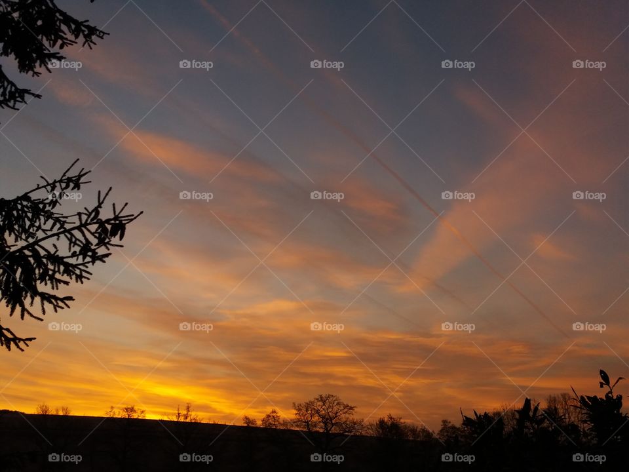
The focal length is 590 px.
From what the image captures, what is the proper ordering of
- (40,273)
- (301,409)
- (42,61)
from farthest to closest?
(301,409) > (42,61) > (40,273)

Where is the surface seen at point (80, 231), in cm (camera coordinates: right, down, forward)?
(-349, -7, 879)

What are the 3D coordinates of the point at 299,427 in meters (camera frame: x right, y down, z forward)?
(-1.71, 22.28, 68.50)

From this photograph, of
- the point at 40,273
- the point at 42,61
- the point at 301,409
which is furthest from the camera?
the point at 301,409

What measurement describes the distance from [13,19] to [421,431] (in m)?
58.1

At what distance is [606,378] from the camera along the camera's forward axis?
594 centimetres

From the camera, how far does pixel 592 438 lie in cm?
529

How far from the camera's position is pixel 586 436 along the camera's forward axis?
5.26m

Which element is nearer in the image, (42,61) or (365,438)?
(42,61)

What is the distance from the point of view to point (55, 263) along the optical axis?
870 centimetres

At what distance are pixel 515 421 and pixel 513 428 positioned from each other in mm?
98

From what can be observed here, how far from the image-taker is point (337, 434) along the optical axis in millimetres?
73375

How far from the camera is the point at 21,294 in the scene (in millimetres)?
8750

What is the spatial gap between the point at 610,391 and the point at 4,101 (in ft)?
33.0

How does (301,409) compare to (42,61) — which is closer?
(42,61)

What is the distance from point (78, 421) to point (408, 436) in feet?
145

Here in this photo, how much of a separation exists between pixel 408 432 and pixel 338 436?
384 inches

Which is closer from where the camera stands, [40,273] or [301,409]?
[40,273]

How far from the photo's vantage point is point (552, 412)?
17.8 feet

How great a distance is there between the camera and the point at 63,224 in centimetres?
904

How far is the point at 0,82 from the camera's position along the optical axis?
10.1 metres

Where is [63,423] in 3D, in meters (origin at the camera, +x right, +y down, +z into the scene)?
(-32.86, 24.55, 77.06)

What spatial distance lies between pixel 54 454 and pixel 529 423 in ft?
41.2
